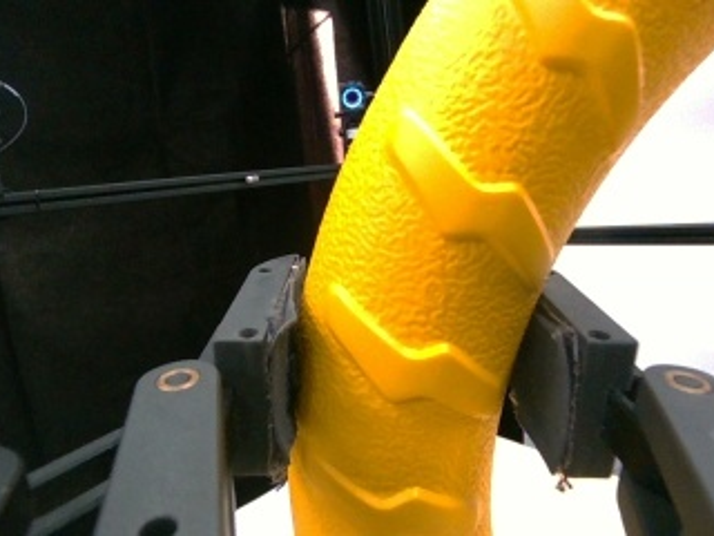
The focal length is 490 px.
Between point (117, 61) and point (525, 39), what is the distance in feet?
3.824

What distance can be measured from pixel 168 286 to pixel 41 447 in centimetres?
40.5

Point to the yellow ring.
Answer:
[425, 302]

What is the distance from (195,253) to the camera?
3.764ft

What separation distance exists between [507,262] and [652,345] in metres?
1.781

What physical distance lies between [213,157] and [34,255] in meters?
0.434

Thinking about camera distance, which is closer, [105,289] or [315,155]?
[105,289]

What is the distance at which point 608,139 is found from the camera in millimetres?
64

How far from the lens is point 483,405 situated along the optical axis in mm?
75

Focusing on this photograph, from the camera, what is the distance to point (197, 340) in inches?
46.03

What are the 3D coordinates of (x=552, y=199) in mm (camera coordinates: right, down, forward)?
(27, -9, 66)

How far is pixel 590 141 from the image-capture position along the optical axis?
2.50 inches

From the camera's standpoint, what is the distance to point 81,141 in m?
0.982

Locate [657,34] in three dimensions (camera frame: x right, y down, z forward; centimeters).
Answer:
(3.7, -2.9, 5.9)

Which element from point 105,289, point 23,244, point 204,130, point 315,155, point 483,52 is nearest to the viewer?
point 483,52

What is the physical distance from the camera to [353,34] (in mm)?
1399

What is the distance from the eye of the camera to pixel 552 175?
0.210ft

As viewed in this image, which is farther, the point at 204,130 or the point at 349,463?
the point at 204,130
